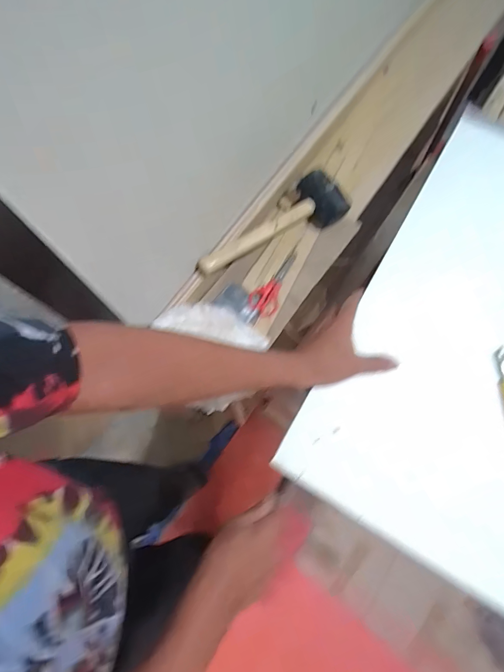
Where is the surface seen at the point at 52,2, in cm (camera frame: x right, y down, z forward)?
(-7.6, -12.6, 13.0)

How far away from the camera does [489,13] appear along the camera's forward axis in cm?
77.4

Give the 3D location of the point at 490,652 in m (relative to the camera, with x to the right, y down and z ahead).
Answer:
(0.732, 0.972, 1.056)

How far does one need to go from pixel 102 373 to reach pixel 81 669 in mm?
333

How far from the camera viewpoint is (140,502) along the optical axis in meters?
0.781

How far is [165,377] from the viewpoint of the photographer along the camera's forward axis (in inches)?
12.29

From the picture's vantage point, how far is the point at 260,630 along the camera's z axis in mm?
1247

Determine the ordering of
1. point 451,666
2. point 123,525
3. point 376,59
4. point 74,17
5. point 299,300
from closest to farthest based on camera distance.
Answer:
point 74,17, point 299,300, point 376,59, point 123,525, point 451,666

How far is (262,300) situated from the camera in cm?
56.8

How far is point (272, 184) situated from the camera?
59.8cm

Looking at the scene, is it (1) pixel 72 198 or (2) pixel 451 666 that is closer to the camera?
(1) pixel 72 198

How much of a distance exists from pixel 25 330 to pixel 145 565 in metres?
0.792

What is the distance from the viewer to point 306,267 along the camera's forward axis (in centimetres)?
59.9

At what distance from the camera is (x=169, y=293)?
516mm

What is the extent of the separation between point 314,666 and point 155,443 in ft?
2.980

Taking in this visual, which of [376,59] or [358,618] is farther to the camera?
[358,618]

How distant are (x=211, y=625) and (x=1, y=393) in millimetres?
290

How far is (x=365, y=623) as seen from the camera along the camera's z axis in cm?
116.4

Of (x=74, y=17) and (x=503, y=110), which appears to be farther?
(x=503, y=110)

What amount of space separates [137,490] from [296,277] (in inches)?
23.70

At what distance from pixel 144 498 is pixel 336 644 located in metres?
0.934

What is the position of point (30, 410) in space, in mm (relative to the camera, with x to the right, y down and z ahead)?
(-151, 51, 234)

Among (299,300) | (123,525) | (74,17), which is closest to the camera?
(74,17)
